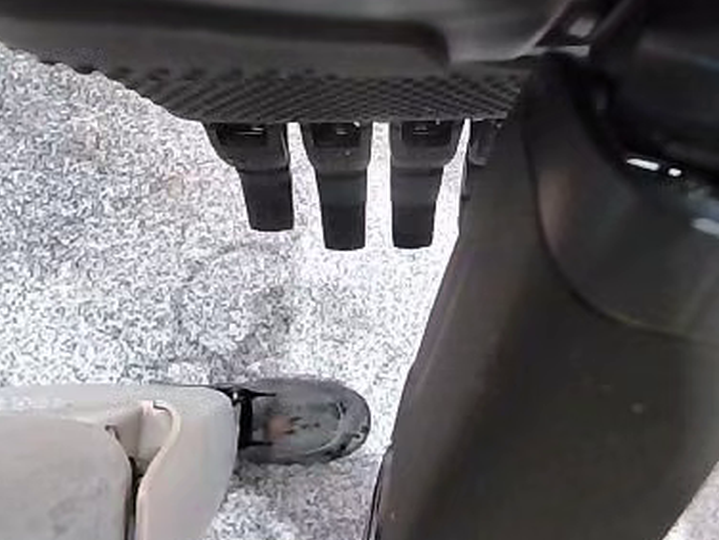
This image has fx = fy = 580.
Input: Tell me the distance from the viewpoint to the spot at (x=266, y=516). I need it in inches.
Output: It's 18.0 inches away.
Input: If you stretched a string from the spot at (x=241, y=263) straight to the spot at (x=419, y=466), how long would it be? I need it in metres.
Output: The distance is about 0.449 metres.
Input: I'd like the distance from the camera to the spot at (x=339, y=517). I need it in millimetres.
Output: Roughly 464 millimetres.
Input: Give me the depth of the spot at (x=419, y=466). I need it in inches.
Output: Depth: 2.8 inches.
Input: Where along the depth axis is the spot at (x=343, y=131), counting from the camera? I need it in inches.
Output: It's roughly 5.1 inches from the lens.
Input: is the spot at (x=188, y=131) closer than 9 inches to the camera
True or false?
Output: false
